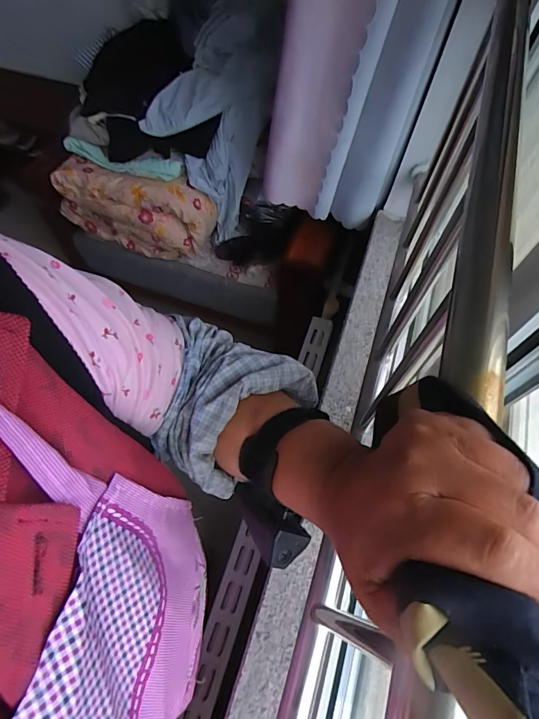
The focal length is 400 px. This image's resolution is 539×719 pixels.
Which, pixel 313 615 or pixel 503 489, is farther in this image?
pixel 313 615

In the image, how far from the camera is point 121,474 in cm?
24.2

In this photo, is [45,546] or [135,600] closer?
[45,546]

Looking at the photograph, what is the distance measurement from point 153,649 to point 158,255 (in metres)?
1.104

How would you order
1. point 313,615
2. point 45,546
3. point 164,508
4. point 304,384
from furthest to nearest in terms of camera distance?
point 313,615, point 304,384, point 164,508, point 45,546

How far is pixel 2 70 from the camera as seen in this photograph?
5.024 feet

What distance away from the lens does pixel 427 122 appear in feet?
2.620

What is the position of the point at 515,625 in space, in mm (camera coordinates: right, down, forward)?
(81, 88, 134)

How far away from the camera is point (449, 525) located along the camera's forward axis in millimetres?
156

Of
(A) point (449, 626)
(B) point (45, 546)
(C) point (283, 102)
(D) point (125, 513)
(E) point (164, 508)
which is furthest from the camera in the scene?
(C) point (283, 102)

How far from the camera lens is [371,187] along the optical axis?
36.59 inches

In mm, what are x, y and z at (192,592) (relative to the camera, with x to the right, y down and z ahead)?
(-63, 190, 331)

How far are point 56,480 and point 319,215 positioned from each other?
931mm

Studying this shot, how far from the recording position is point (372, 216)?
99.2 centimetres

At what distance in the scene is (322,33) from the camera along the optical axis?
664mm

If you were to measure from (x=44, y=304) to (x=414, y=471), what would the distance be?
0.209 metres

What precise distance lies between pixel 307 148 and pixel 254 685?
958mm

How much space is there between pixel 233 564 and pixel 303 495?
2.165 feet

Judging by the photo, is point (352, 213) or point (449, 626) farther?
point (352, 213)

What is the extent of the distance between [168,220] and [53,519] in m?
1.003

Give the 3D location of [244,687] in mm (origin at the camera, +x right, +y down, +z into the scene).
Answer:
(-34, 449, 555)

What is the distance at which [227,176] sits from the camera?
108.2cm

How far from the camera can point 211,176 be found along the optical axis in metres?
1.073
